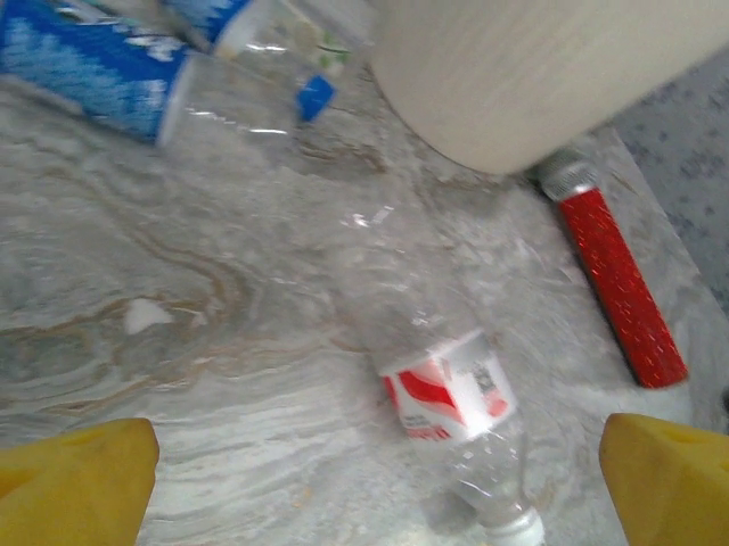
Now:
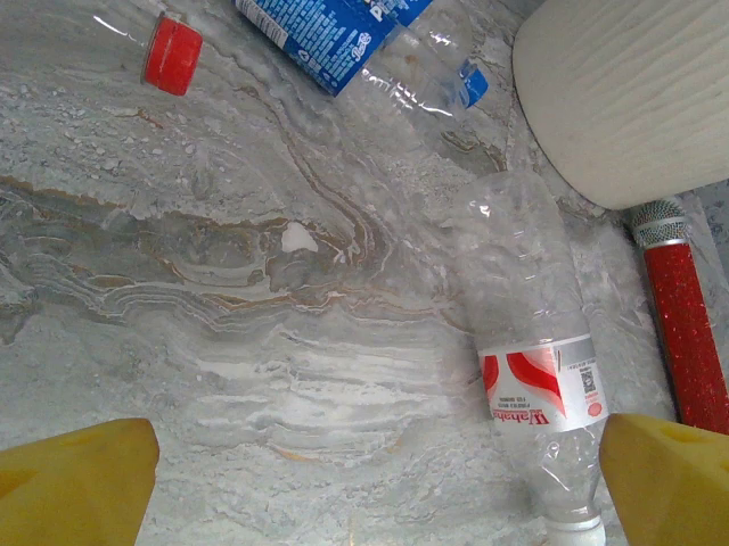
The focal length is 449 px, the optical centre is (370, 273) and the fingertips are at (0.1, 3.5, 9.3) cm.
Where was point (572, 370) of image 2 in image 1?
[464, 376]
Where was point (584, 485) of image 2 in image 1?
[508, 485]
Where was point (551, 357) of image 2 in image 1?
[438, 369]
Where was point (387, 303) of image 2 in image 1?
[266, 350]
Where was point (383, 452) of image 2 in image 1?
[289, 508]
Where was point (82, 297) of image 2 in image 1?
out of view
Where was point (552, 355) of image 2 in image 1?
[439, 367]
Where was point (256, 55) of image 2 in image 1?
[57, 131]
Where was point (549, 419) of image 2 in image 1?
[449, 431]
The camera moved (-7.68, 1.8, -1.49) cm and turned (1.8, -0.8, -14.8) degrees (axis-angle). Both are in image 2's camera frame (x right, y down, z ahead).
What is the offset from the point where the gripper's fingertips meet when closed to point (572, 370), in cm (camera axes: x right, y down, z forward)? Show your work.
Match in image 1: (464, 376)
Lens distortion: small
Corrected for the turn = (464, 376) rotated by (-1.8, 0.8, 14.8) degrees = (440, 413)
Disparity in x = 440 - 572 = -132 px
Pixels from centre = 440 - 370 = 70 px
Depth = (focal length * move right - pixels from centre * move ahead) / disparity = (449 * (-7.68) - 70 * (-1.49)) / (-132) = (-3448.32 - (-104.3)) / (-132) = -3344.02 / (-132) = 25.3 cm
Right of the camera ≈ 11.6 cm
Down from the camera ≈ 5.5 cm
Offset = (right, down, depth) - fingertips = (11.6, 5.5, 25.3) - (0.1, 3.5, 9.3) = (11.5, 2.0, 16.0) cm
Between the fingers? no
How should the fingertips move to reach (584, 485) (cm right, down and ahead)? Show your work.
Match in image 1: (508, 485)
Lens distortion: small
Corrected for the turn = (508, 485) rotated by (-1.8, 0.8, 14.8) degrees = (455, 533)
Disparity in x = 455 - 584 = -129 px
Pixels from centre = 455 - 370 = 85 px
Depth = (focal length * move right - pixels from centre * move ahead) / disparity = (449 * (-7.68) - 85 * (-1.49)) / (-129) = (-3448.32 - (-126.65)) / (-129) = -3321.67 / (-129) = 25.7 cm
Right of the camera ≈ 12.5 cm
Down from the camera ≈ 12.3 cm
Offset = (right, down, depth) - fingertips = (12.5, 12.3, 25.7) - (0.1, 3.5, 9.3) = (12.4, 8.8, 16.4) cm
Between the fingers? no
